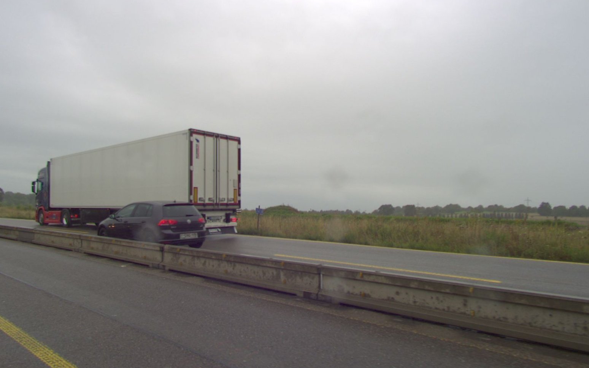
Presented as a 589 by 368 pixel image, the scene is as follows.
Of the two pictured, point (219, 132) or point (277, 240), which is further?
point (277, 240)

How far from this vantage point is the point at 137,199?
15617 mm

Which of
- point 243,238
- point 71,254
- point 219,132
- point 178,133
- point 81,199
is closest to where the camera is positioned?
point 243,238

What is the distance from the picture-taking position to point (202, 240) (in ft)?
28.5

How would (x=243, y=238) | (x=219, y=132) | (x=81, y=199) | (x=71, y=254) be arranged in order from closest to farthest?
(x=243, y=238)
(x=71, y=254)
(x=219, y=132)
(x=81, y=199)

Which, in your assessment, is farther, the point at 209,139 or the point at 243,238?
the point at 209,139

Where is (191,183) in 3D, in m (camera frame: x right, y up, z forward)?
(-3.75, 0.01, 13.48)

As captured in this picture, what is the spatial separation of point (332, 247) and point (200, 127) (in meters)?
5.91

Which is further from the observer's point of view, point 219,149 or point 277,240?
point 277,240

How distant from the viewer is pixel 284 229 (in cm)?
1962

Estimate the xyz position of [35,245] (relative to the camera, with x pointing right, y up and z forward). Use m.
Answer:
(-8.72, -2.02, 12.03)

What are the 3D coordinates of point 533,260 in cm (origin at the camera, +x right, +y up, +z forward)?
(569, -180, 957)

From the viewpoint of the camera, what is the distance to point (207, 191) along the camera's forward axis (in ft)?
42.3

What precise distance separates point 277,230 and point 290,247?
5.78m

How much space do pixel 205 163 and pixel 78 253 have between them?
4.84 metres

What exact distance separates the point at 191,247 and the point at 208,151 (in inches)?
189

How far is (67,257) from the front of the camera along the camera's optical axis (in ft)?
34.7

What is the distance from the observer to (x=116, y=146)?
16.8 m

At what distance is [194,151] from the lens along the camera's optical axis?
13.3 m

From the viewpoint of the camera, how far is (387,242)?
45.0 ft

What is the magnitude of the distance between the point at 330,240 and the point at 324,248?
2.78 meters

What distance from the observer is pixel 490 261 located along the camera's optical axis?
9.31 metres

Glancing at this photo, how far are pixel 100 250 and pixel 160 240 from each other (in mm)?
1634
